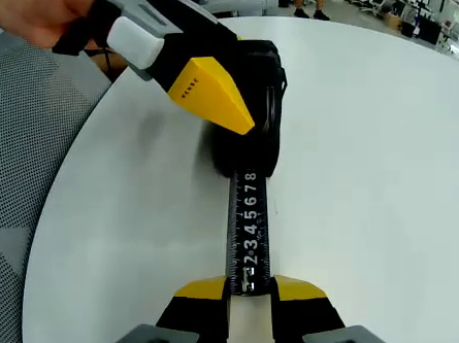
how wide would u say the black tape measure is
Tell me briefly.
0.02 meters
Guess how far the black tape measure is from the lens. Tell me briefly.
Somewhere near 0.12 meters.
